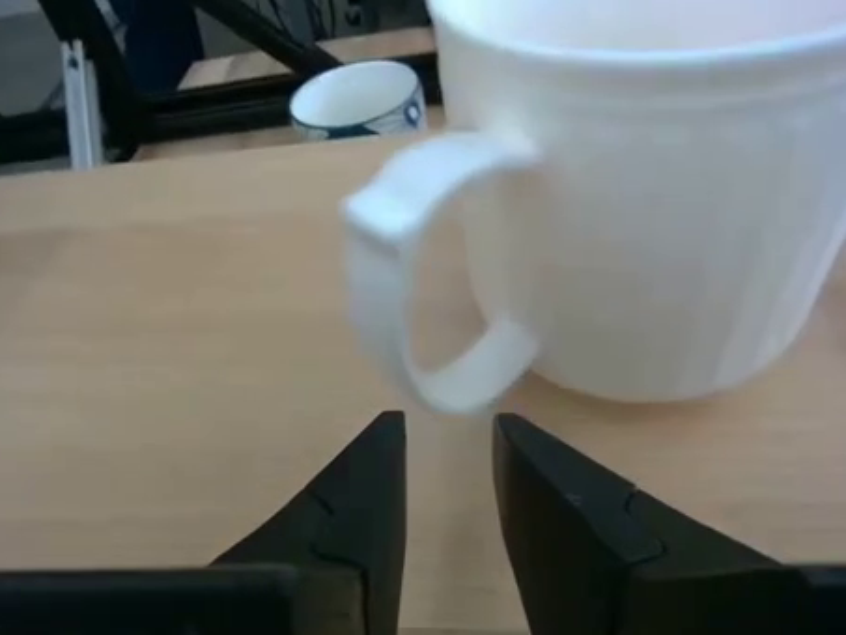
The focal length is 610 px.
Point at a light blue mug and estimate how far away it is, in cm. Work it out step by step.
Location: (361, 101)
Endpoints: (289, 106), (423, 93)
Apparent size = √((423 - 289)² + (106 - 93)²) = 135 px
Real size ≈ 8.4 cm
Depth = focal length × real size / apparent size = 610 × 8.4 / 135 = 38.0 cm
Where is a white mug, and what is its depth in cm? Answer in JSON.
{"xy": [680, 122], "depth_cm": 8.5}
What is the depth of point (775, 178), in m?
0.091
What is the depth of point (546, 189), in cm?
9.9
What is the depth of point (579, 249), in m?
0.105
